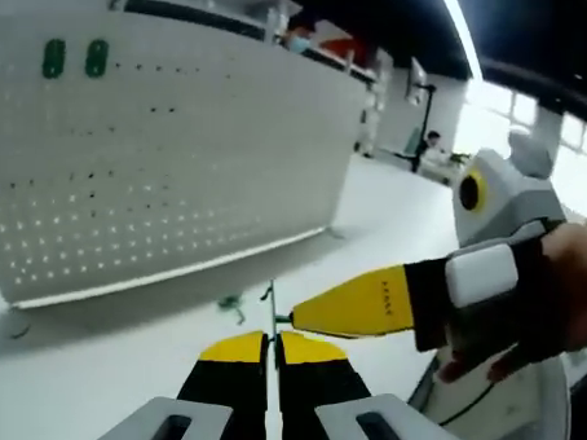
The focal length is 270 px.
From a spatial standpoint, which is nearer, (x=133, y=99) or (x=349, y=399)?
(x=349, y=399)

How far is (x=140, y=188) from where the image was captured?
1.020 feet

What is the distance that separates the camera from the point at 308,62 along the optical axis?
1.380 feet

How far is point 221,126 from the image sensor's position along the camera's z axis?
36.1 centimetres

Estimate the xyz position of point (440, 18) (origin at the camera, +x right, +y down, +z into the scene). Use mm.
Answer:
(2261, -2854, 2797)

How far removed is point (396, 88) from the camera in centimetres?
480.2

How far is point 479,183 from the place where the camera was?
0.472 feet

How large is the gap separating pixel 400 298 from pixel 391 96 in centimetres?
572.7

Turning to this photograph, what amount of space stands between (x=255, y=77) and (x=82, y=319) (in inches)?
16.58

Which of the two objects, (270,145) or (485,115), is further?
(485,115)

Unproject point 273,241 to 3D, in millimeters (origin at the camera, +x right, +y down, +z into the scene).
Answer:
(-41, 44, 562)

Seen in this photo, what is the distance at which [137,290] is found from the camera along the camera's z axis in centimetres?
35.4

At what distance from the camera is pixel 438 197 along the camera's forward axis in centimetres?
138.1

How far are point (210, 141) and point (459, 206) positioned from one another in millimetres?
317

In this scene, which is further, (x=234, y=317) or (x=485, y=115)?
(x=485, y=115)

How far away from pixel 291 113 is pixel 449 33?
459.6cm

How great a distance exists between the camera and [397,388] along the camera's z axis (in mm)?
292

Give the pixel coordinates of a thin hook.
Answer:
(273, 311)
